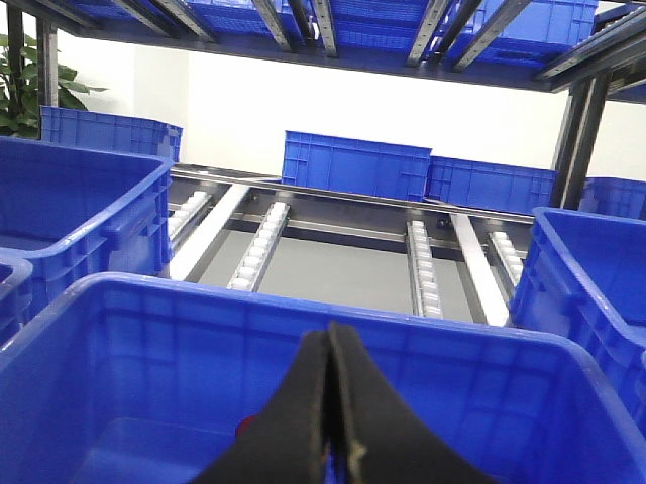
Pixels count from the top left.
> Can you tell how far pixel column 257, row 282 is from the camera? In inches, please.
31.7 inches
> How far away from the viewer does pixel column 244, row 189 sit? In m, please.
1.092 meters
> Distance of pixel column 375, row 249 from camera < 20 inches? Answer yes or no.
no
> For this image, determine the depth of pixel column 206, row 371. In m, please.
0.462 meters
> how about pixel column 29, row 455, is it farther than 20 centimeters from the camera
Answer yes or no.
yes
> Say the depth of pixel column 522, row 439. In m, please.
0.457 meters
